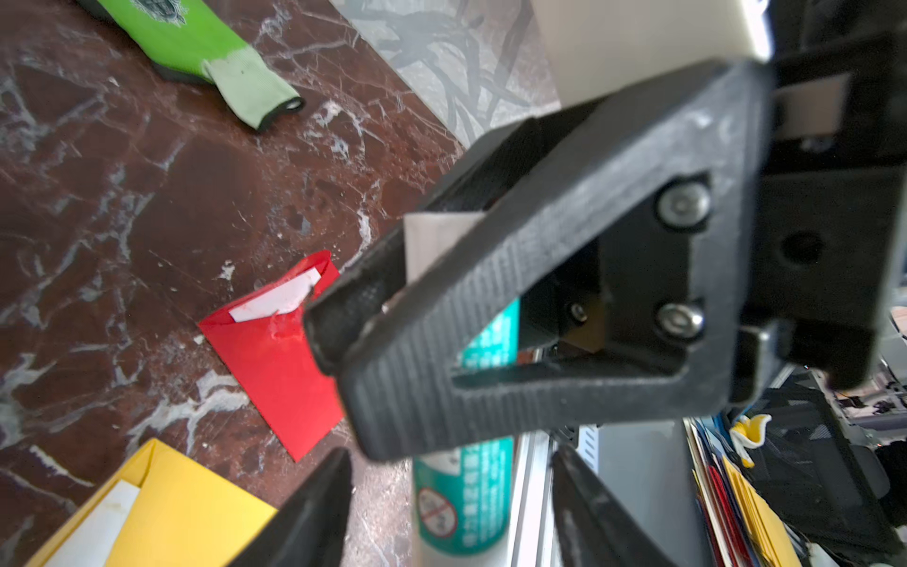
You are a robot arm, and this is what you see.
Question: If this photo were flipped top-to-bottom, on which side would the thin envelope located at (x=193, y=520) appear, left or right?
Answer: left

Question: Cutting the print down the middle and keeping only the right piece, would you still have most of the red envelope located at (x=262, y=347)?
Answer: no

